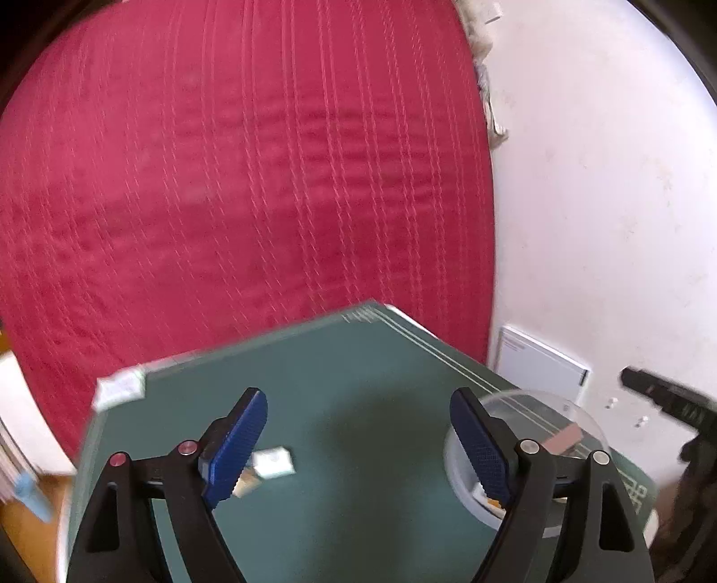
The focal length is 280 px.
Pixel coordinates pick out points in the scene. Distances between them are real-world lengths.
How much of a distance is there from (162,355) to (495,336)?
1.177m

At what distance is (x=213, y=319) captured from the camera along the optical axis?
1.965 ft

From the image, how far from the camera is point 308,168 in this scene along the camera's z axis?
0.584 meters

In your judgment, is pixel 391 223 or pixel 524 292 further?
pixel 524 292

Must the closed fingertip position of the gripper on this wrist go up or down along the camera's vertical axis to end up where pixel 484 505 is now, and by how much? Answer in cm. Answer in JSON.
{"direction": "down", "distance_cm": 16.3}

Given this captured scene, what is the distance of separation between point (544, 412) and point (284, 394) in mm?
428

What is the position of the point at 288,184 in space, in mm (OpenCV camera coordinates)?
(-167, -300, 578)

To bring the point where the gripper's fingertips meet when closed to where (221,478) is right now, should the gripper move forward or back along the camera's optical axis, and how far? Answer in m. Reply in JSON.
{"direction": "back", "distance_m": 0.068}

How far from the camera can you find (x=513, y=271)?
0.905 meters

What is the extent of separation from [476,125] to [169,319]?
1096mm

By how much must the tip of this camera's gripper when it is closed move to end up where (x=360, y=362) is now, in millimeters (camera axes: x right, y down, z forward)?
(2, 57, 390)

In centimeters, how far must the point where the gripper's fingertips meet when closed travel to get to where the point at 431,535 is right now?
22.9

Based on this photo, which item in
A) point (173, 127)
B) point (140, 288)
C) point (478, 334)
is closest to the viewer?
point (173, 127)

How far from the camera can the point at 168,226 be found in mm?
488

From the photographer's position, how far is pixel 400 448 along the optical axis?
335 mm

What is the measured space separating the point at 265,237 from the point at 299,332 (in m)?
0.239

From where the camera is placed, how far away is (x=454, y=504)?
24.7cm

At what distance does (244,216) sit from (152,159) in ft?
0.919

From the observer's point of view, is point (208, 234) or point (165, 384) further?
point (208, 234)

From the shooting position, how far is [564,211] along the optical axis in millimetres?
640

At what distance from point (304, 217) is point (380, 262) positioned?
24.3cm

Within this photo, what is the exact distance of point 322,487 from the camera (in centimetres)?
28.6

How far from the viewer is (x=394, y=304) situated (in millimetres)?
802

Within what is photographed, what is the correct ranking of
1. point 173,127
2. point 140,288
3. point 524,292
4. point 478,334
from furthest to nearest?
point 478,334
point 524,292
point 140,288
point 173,127

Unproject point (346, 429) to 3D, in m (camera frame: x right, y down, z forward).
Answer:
(-0.020, 0.166, 0.373)

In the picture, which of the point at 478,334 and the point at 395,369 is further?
the point at 478,334

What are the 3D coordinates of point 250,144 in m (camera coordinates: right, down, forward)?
(-0.248, -0.385, 0.505)
